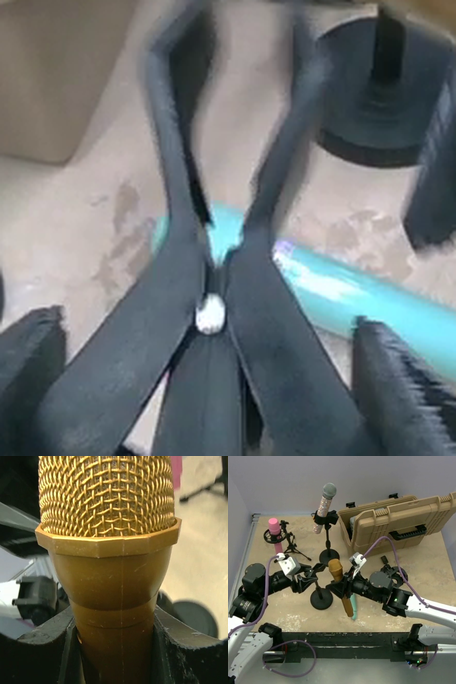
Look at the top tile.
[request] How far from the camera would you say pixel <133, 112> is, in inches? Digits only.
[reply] 21.5
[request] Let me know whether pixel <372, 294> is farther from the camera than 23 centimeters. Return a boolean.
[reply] true
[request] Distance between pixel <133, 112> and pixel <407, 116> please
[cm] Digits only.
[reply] 16.6
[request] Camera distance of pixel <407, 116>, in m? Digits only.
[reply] 0.511
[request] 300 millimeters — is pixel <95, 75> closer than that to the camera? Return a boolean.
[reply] false
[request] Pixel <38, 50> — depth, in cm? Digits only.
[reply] 43.5
